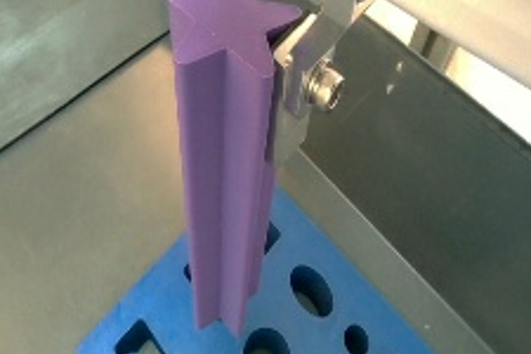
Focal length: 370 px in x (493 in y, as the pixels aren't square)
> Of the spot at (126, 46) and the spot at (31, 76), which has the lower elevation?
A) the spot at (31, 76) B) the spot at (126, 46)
B
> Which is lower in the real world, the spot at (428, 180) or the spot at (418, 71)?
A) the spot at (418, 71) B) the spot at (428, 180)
B
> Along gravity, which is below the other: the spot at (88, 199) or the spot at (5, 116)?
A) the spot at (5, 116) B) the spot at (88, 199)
B
